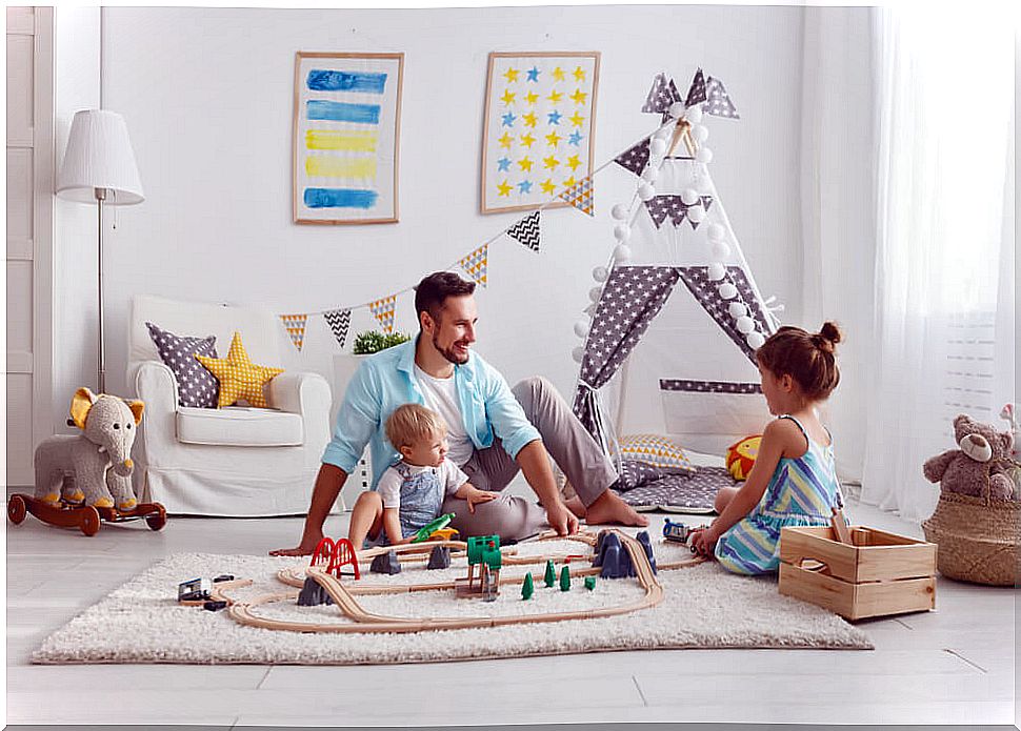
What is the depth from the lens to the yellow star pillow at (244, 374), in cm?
334.6
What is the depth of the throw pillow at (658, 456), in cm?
359.4
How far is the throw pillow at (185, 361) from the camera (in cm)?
326.2
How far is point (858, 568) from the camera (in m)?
1.778
